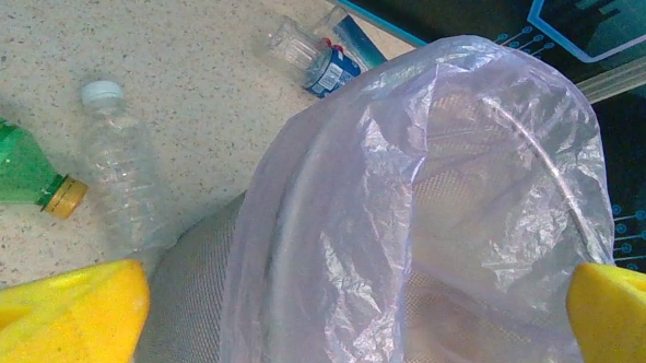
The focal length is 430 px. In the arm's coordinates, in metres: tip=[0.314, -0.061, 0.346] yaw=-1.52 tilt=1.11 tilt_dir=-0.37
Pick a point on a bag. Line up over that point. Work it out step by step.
Bag: at (423, 211)
Spot straight below the gripper: (82, 329)
Offset right in the picture ≈ 0.199 m
Offset up in the picture ≈ 0.092 m
Picture right, in the arm's axes = (cos(yaw), sin(yaw)) = (cos(-1.52), sin(-1.52)) = (0.051, -0.999)
Picture up, in the arm's axes = (-sin(yaw), cos(yaw)) = (0.999, 0.051)
Move = offset right × picture right + offset up × picture up = 0.199 × (0.051, -0.999) + 0.092 × (0.999, 0.051) = (0.102, -0.194) m
Target = tip + move = (0.314, -0.061) + (0.102, -0.194) = (0.416, -0.255) m
Length of the move = √(0.102² + (-0.194)²) = 0.219 m
Lined up to begin with (within 0.02 m)? 0.219 ≥ 0.02, so no
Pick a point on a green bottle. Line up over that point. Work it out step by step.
Green bottle: at (30, 180)
Spot straight below the gripper: (82, 329)
Offset right in the picture ≈ -0.065 m
Offset up in the picture ≈ 0.092 m
Picture right, in the arm's axes = (cos(yaw), sin(yaw)) = (cos(-1.52), sin(-1.52)) = (0.051, -0.999)
Picture up, in the arm's axes = (-sin(yaw), cos(yaw)) = (0.999, 0.051)
Move = offset right × picture right + offset up × picture up = -0.065 × (0.051, -0.999) + 0.092 × (0.999, 0.051) = (0.089, 0.070) m
Target = tip + move = (0.314, -0.061) + (0.089, 0.070) = (0.403, 0.009) m
Length of the move = √(0.089² + 0.070²) = 0.113 m
Lined up to begin with (within 0.02 m)? 0.113 ≥ 0.02, so no
